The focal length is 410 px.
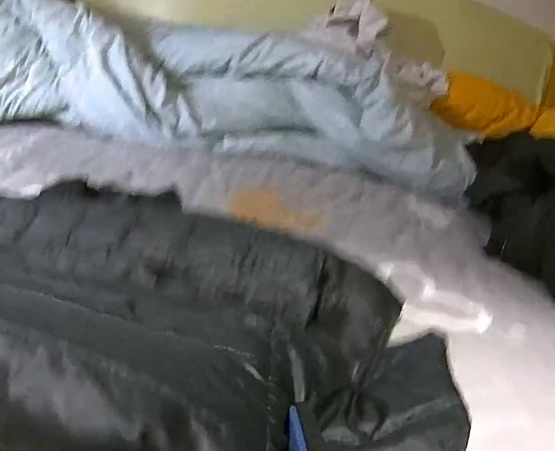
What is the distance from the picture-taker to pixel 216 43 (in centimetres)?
77.6

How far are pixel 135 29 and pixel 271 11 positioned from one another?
0.397 meters

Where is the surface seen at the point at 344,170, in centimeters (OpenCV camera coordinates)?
(13.6, -11.5, 83.5)

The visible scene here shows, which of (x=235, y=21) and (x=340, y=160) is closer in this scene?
(x=340, y=160)

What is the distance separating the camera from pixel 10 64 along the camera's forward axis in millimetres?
705

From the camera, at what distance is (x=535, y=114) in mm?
926

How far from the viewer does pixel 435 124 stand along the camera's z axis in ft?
2.818

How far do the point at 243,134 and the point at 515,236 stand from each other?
516 mm

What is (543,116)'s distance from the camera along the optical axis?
0.910m

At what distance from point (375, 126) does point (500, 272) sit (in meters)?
0.368

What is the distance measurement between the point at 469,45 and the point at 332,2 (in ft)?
1.369

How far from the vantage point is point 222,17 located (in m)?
1.056

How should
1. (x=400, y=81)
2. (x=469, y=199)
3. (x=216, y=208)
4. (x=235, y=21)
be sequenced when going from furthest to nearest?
1. (x=235, y=21)
2. (x=400, y=81)
3. (x=469, y=199)
4. (x=216, y=208)

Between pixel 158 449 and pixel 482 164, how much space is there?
3.046 ft

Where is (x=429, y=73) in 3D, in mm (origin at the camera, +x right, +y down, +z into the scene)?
(392, -408, 972)

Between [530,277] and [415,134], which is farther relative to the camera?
[415,134]

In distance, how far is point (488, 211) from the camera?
0.623 meters

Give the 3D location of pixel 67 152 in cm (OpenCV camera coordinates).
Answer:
(-37.7, -14.8, 68.0)

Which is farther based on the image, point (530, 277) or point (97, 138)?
point (97, 138)

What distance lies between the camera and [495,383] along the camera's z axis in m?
0.291

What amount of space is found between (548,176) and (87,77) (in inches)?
31.90

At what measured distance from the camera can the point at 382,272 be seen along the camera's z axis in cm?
43.9

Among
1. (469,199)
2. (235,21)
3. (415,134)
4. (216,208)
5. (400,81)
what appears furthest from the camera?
(235,21)
